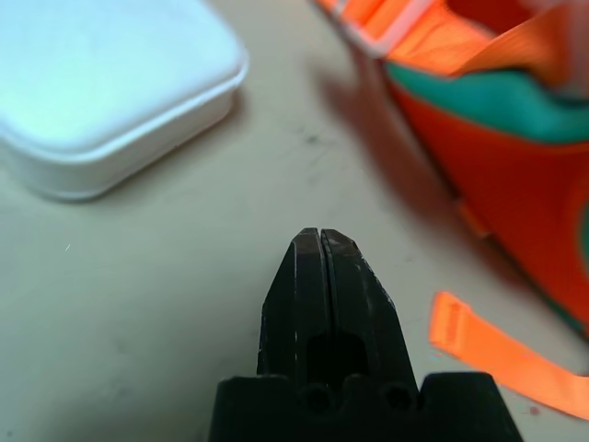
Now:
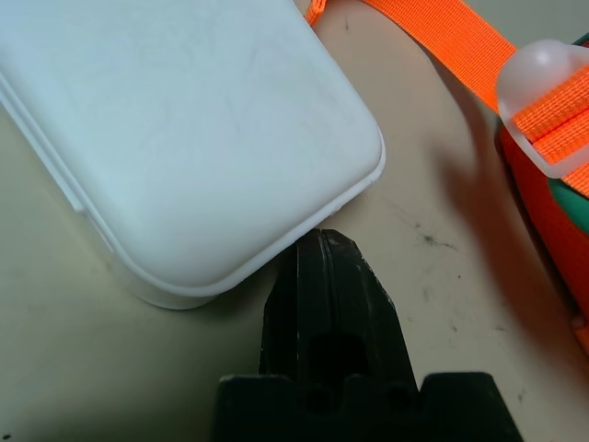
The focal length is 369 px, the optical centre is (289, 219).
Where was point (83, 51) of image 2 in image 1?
out of view
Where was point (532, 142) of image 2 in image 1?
[361, 27]
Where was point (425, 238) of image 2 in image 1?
[309, 139]
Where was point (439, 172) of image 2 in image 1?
[318, 85]
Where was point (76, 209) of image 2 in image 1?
out of view
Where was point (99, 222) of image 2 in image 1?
out of view
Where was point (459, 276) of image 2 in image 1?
[344, 168]
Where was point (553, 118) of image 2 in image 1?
[375, 1]
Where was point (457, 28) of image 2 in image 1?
out of view
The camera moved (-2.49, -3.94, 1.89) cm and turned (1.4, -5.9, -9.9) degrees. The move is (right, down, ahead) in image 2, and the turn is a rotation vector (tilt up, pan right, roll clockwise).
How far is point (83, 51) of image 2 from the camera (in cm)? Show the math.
Match in image 1: out of view, so can't triangulate
Depth: about 9.0 cm
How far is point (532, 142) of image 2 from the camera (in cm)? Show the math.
Match in image 1: (361, 27)
Lens distortion: small
Without the rotation = (361, 27) rotated by (-1.4, 5.9, 9.9) degrees = (432, 51)
Parallax in x = 432 - 532 = -100 px
Pixels from centre = 432 - 289 = 143 px
Depth = (focal length * move right - pixels from centre * move ahead) / parallax = (369 * (-2.49) - 143 * 1.89) / (-100) = (-918.81 - 270.27) / (-100) = -1189.08 / (-100) = 11.9 cm
